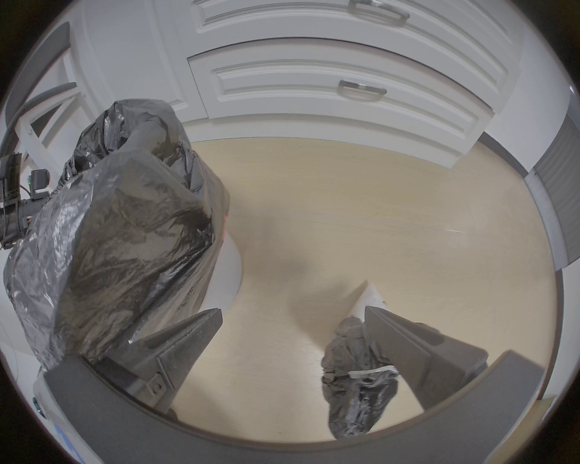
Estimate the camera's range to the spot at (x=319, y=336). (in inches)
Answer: ~8 inches
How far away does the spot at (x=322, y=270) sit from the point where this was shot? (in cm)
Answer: ~26 centimeters
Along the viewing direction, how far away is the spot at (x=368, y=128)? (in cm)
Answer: ~34 centimeters
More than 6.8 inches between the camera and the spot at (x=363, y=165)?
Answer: yes
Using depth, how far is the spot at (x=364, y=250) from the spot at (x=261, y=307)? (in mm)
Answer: ~205 millimeters
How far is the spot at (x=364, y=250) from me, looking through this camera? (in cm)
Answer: ~27 centimeters
